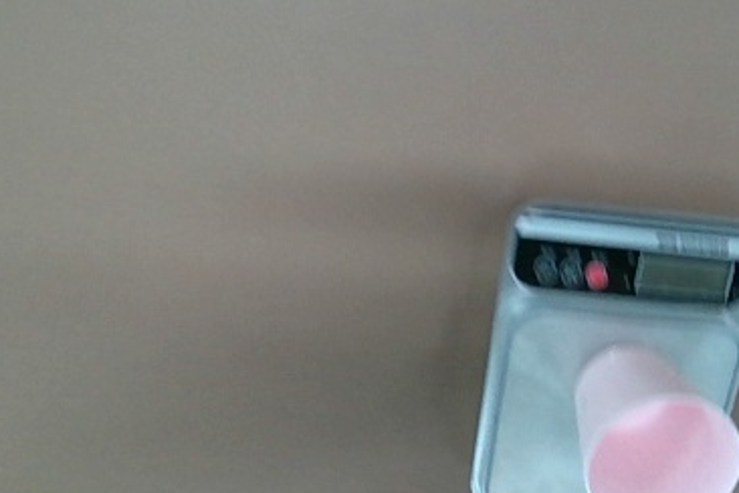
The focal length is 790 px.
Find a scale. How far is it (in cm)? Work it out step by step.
Pixel: (643, 285)
Edges: (491, 353), (738, 384)
Size in pixels = sqrt((738 - 491)**2 + (384 - 353)**2) = 249 px
True size ~ 14.7 cm
Distance from the camera = focal length * true size / size in pixels = 790 * 14.7 / 249 = 46.6 cm
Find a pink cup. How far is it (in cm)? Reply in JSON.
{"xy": [661, 451], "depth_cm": 38.0}
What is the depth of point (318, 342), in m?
0.480
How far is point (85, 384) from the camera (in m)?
0.488
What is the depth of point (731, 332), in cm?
44.8
